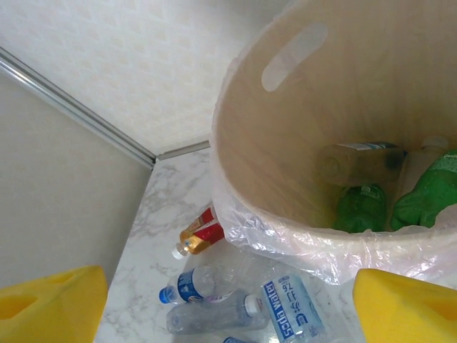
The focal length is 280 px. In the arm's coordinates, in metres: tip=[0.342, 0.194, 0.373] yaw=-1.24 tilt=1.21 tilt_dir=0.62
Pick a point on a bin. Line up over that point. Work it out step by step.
Bin: pixel (350, 71)
Where the gripper would land: below the image
Offset right in the image ≈ 0.063 m
Offset up in the image ≈ 0.270 m
Image right, in the arm's axes = (cos(yaw), sin(yaw)) = (cos(-1.24), sin(-1.24)) = (0.325, -0.946)
Image up, in the arm's axes = (-sin(yaw), cos(yaw)) = (0.946, 0.325)
Move = offset right × image right + offset up × image up = 0.063 × (0.325, -0.946) + 0.270 × (0.946, 0.325) = (0.276, 0.028) m
Goal = tip + move = (0.342, 0.194) + (0.276, 0.028) = (0.618, 0.222) m
Length of the move = √(0.276² + 0.028²) = 0.277 m
Lined up already (within 0.02 m)? 0.277 ≥ 0.02, so no
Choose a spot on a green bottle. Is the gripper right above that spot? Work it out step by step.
Green bottle: pixel (362, 206)
Where the gripper would land: below the image
Offset right in the image ≈ 0.012 m
Offset up in the image ≈ 0.165 m
Image right, in the arm's axes = (cos(yaw), sin(yaw)) = (cos(-1.24), sin(-1.24)) = (0.325, -0.946)
Image up, in the arm's axes = (-sin(yaw), cos(yaw)) = (0.946, 0.325)
Move = offset right × image right + offset up × image up = 0.012 × (0.325, -0.946) + 0.165 × (0.946, 0.325) = (0.160, 0.042) m
Goal = tip + move = (0.342, 0.194) + (0.160, 0.042) = (0.502, 0.236) m
Length of the move = √(0.160² + 0.042²) = 0.165 m
Lined up (within 0.02 m)? 0.165 ≥ 0.02, so no
